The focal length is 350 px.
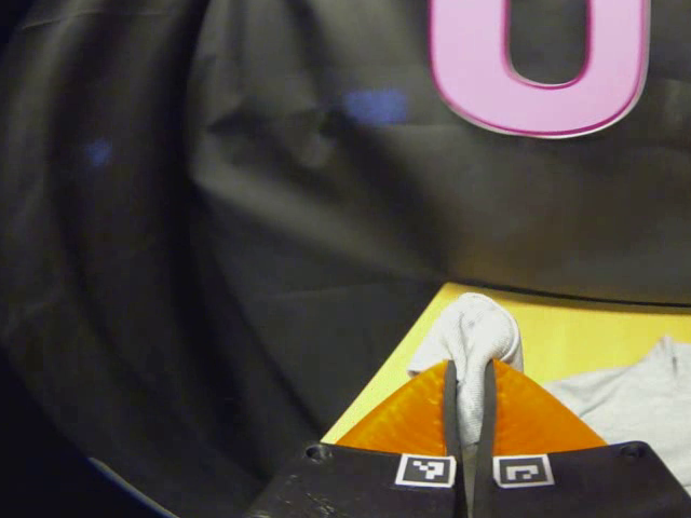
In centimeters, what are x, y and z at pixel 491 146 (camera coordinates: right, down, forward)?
(19.5, -17.7, 42.0)

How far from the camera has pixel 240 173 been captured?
593 millimetres

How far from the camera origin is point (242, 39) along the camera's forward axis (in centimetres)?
47.7

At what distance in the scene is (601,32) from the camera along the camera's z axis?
0.24 meters

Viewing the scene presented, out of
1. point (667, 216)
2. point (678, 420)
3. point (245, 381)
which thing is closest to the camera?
point (678, 420)

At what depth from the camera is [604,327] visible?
419 mm

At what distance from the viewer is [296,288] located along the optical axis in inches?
26.62

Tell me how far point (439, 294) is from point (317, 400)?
0.52m

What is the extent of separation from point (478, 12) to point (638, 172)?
0.34 m

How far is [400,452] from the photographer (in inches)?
3.13

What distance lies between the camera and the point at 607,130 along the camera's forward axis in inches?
12.59

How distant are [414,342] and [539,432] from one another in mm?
451

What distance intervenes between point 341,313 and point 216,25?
0.67m

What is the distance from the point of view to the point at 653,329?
0.37 meters

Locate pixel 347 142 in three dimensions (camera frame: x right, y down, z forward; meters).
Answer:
(-0.006, -0.201, 0.515)

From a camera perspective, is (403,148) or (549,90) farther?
(403,148)

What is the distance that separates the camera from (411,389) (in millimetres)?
114

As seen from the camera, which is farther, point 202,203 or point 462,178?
point 202,203

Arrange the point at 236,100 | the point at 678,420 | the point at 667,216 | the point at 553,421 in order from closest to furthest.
the point at 553,421, the point at 678,420, the point at 667,216, the point at 236,100

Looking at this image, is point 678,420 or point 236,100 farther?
point 236,100

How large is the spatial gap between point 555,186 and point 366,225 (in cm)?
31.3

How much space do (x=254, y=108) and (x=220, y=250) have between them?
31.1 centimetres

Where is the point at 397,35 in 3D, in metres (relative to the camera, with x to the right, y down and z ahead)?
(0.045, -0.353, 0.391)
